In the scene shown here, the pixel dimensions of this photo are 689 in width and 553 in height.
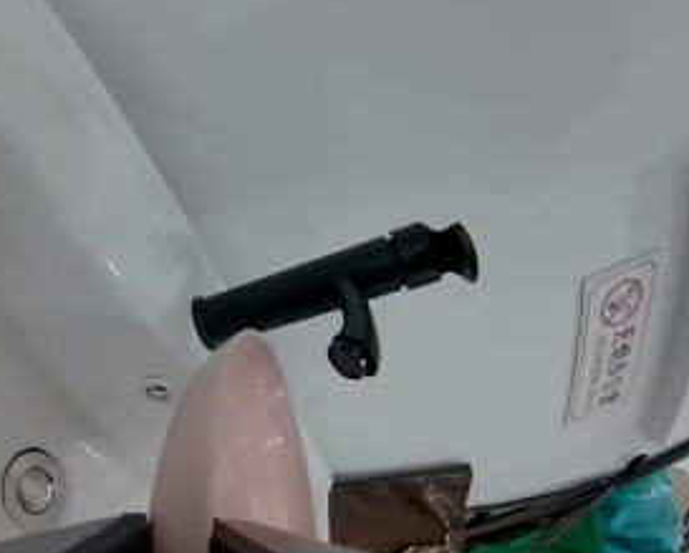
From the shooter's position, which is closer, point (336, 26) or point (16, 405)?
point (16, 405)

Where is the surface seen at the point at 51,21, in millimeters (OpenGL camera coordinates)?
(-184, 198, -198)

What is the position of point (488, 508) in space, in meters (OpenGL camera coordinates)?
(0.272, -0.372, -0.620)

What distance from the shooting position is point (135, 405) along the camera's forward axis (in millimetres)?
246

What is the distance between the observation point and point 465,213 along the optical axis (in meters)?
0.394

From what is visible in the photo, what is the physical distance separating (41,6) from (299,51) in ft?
0.648

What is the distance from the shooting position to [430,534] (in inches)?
21.40

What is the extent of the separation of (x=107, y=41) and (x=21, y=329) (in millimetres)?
241

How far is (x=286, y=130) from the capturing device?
32.4 centimetres

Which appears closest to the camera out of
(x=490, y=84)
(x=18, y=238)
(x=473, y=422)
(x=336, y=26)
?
(x=18, y=238)

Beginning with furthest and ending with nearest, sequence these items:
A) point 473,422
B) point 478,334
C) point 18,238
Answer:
point 473,422 → point 478,334 → point 18,238

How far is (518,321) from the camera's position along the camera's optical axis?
47.0cm

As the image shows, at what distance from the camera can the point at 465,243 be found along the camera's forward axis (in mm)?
209

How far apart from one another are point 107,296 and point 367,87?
26.3 centimetres

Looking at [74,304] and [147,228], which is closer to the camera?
[74,304]

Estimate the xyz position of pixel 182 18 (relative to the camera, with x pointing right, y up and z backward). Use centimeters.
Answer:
(-10.5, 20.6, -25.8)

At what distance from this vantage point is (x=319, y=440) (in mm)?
514

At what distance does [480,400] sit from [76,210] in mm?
518

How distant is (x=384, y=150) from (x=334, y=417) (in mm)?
329

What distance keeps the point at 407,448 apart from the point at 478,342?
19.2cm

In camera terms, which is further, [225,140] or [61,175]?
[225,140]

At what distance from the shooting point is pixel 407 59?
12.47 inches

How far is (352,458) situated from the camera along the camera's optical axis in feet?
1.785
